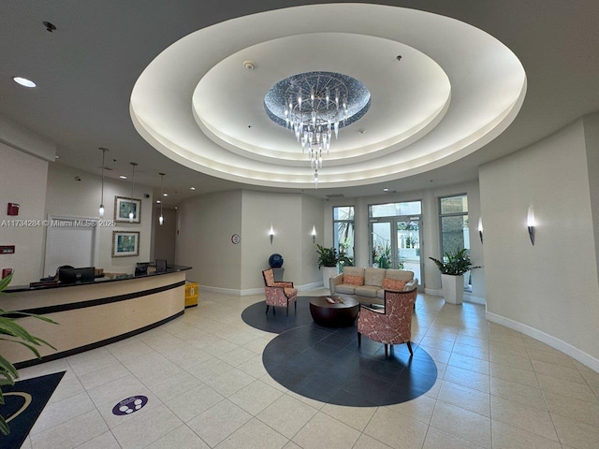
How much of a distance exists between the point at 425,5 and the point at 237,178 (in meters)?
5.68

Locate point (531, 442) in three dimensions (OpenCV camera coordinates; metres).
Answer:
(1.97, 1.86, 2.07)

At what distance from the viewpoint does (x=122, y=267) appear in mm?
6781

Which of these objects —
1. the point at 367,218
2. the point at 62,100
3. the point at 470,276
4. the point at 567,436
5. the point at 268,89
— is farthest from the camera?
the point at 367,218

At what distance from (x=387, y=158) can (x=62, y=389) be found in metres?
7.17

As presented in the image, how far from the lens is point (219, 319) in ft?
17.4

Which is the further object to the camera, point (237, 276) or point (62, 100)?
point (237, 276)

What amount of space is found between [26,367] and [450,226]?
9523 millimetres

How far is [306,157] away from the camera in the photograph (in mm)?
6766

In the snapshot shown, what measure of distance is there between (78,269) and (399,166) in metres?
7.32

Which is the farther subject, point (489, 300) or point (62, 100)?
point (489, 300)

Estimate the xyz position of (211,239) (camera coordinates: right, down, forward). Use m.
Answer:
(-3.02, 0.53, 8.29)

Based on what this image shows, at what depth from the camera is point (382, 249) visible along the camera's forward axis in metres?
8.82

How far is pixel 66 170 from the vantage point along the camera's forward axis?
5.65 meters

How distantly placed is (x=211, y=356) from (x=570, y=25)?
5.26 m

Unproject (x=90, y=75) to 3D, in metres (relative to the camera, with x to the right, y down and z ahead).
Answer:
(-2.19, -1.56, 2.54)

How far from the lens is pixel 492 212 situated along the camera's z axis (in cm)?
516

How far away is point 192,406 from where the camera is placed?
8.31ft

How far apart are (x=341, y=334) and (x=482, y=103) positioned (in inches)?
181

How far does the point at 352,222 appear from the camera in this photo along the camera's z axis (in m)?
9.44

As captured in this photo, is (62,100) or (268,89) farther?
(268,89)

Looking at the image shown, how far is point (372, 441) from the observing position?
81.9 inches

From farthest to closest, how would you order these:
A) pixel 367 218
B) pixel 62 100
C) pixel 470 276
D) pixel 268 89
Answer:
1. pixel 367 218
2. pixel 470 276
3. pixel 268 89
4. pixel 62 100
